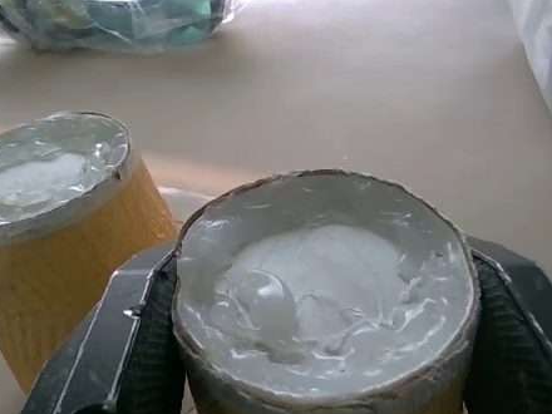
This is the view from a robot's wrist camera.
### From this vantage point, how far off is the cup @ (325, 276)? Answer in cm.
8.4 centimeters

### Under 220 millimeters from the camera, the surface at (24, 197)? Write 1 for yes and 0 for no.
1

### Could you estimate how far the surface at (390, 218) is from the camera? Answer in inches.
3.6 inches

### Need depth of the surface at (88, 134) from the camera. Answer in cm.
14.1 centimeters

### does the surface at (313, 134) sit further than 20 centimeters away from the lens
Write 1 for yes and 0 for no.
1

